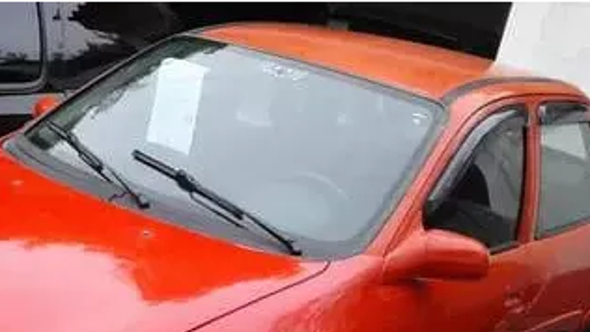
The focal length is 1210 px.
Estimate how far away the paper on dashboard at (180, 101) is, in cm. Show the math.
Opposite edges: (187, 58), (169, 149)
Actual size ≈ 30.7 cm
Size in pixels = √((187 - 169)² + (149 - 58)²) = 93 px
Depth = focal length × actual size / size in pixels = 1210 × 30.7 / 93 = 399.4 cm
